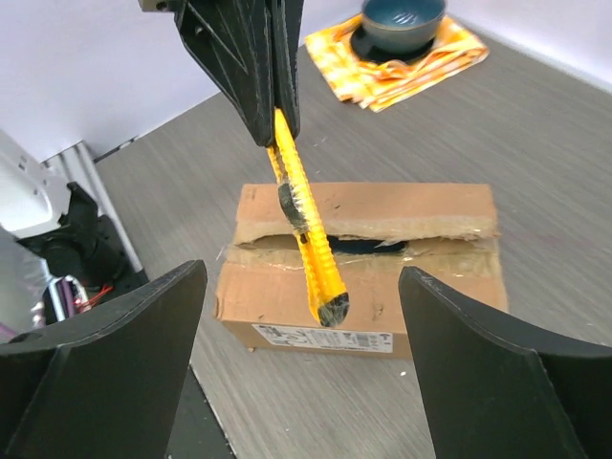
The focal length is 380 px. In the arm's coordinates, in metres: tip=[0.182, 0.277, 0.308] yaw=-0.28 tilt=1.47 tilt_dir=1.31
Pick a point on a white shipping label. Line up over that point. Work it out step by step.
White shipping label: at (294, 337)
Going straight down, the gripper lands at: (325, 332)
Gap right in the image: about -0.052 m
Gap up in the image: about 0.051 m
Image right, in the arm's axes = (cos(yaw), sin(yaw)) = (cos(-0.28), sin(-0.28)) = (0.961, -0.276)
Image up, in the arm's axes = (-sin(yaw), cos(yaw)) = (0.276, 0.961)
Move = gap right * image right + gap up * image up = -0.052 * (0.961, -0.276) + 0.051 * (0.276, 0.961) = (-0.036, 0.063) m
Goal = tip + move = (0.182, 0.277) + (-0.036, 0.063) = (0.146, 0.340) m
Length of the move = sqrt((-0.036)^2 + 0.063^2) = 0.073 m
Lined up before moving (within 0.02 m)? 0.073 >= 0.02, so no
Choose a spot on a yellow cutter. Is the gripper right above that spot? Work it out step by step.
Yellow cutter: at (328, 296)
Going straight down, the gripper lands at: (325, 332)
Gap right in the image: about 0.004 m
Gap up in the image: about 0.014 m
Image right, in the arm's axes = (cos(yaw), sin(yaw)) = (cos(-0.28), sin(-0.28)) = (0.961, -0.276)
Image up, in the arm's axes = (-sin(yaw), cos(yaw)) = (0.276, 0.961)
Move = gap right * image right + gap up * image up = 0.004 * (0.961, -0.276) + 0.014 * (0.276, 0.961) = (0.008, 0.012) m
Goal = tip + move = (0.182, 0.277) + (0.008, 0.012) = (0.190, 0.289) m
Length of the move = sqrt(0.008^2 + 0.012^2) = 0.014 m
Lined up (within 0.02 m)? 0.014 < 0.02, so yes
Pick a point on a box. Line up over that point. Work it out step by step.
Box: at (383, 227)
Going straight down, the gripper lands at: (325, 332)
Gap right in the image: about 0.046 m
Gap up in the image: about 0.138 m
Image right, in the arm's axes = (cos(yaw), sin(yaw)) = (cos(-0.28), sin(-0.28)) = (0.961, -0.276)
Image up, in the arm's axes = (-sin(yaw), cos(yaw)) = (0.276, 0.961)
Move = gap right * image right + gap up * image up = 0.046 * (0.961, -0.276) + 0.138 * (0.276, 0.961) = (0.082, 0.120) m
Goal = tip + move = (0.182, 0.277) + (0.082, 0.120) = (0.264, 0.397) m
Length of the move = sqrt(0.082^2 + 0.120^2) = 0.145 m
Lined up before moving (within 0.02 m)? 0.145 >= 0.02, so no
